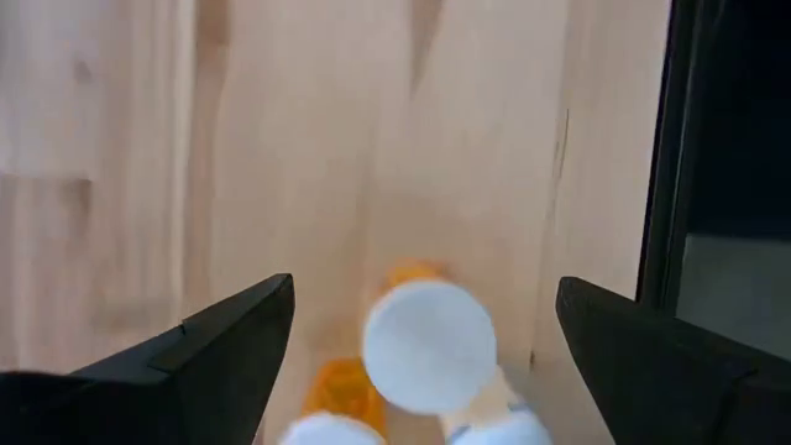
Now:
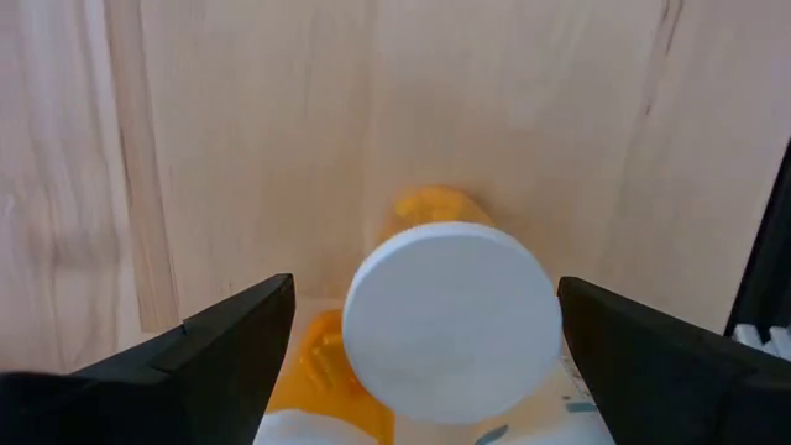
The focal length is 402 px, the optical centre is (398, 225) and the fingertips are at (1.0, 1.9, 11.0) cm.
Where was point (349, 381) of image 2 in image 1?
[358, 402]
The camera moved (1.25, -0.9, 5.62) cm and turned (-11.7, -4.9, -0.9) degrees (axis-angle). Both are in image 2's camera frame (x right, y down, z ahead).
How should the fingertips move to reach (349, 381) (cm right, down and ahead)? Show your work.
In image 1: (358, 402)
Lens distortion: small
Corrected for the turn = (358, 402) rotated by (11.7, 4.9, 0.9) degrees = (392, 310)
Shift in y = 310 − 381 = -71 px
Pixels from centre = 310 − 225 = 85 px
Depth = (focal length × move down − pixels from centre × move ahead) ÷ shift = (402 × (-0.9) − 85 × 5.62) ÷ (-71) = (-361.8 − 477.7) ÷ (-71) = -839.5 ÷ (-71) = 11.8 cm
Right of the camera = (x − centre x) × depth ÷ focal length = (349 − 398) × 11.8 ÷ 402 = -1.4 cm
Down from the camera = (y − centre y) × depth ÷ focal length = (381 − 225) × 11.8 ÷ 402 = 4.6 cm
Offset = (right, down, depth) − fingertips = (-1.4, 4.6, 11.8) − (1.0, 1.9, 11.0) = (-2.4, 2.7, 0.8) cm
Between the fingers? no
